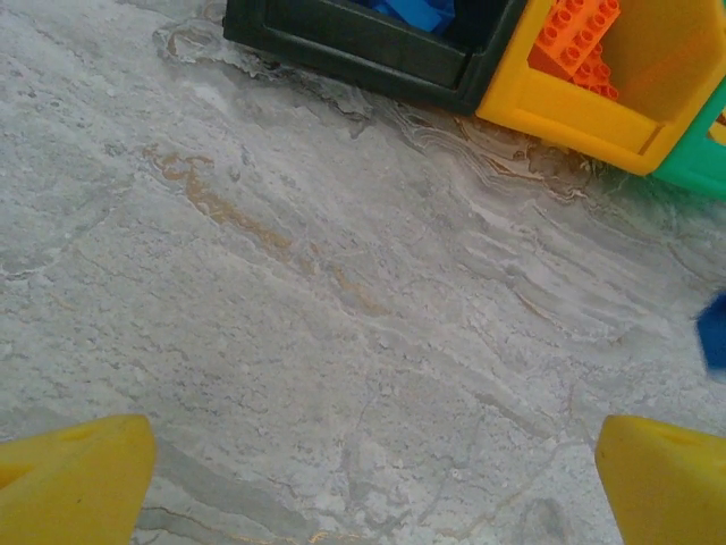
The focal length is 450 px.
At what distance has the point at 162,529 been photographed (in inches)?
6.05

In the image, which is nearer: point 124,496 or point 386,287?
point 124,496

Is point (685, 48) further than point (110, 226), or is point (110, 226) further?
point (685, 48)

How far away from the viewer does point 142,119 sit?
0.186 meters

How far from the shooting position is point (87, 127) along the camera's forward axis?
177 mm

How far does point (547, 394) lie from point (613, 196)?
0.460 feet

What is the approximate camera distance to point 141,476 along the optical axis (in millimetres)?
90

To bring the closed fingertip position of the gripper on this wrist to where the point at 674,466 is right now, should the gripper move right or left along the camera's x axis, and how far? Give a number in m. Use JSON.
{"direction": "right", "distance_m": 0.048}

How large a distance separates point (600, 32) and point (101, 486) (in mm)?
300

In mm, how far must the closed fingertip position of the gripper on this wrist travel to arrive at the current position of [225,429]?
97

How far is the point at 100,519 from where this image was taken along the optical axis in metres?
0.077

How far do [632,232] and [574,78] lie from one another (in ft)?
0.335

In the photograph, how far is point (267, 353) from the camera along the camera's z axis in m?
0.181

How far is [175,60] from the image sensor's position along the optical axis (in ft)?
0.650

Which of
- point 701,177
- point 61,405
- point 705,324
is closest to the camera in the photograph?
point 61,405

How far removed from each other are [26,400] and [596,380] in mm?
257

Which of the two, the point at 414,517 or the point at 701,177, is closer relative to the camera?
the point at 414,517

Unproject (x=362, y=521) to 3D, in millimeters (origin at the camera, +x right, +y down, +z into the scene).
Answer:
(-2, 100, 179)

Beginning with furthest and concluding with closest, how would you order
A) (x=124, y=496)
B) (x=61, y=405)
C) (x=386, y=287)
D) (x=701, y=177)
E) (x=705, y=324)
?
(x=705, y=324) → (x=701, y=177) → (x=386, y=287) → (x=61, y=405) → (x=124, y=496)

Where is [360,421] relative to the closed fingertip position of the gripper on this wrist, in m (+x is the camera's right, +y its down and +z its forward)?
(-0.005, 0.028, 0.095)

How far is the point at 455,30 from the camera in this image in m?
0.231

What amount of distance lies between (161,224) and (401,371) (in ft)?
0.391

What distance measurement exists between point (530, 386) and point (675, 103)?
172mm

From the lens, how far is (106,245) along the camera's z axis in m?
0.169

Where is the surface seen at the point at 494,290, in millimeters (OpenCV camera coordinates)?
(65, 9, 231)

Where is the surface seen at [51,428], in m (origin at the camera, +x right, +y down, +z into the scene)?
(-0.107, 0.053, 0.149)

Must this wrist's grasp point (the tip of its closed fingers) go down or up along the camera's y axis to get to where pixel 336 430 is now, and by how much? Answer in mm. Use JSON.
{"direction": "down", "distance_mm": 30}
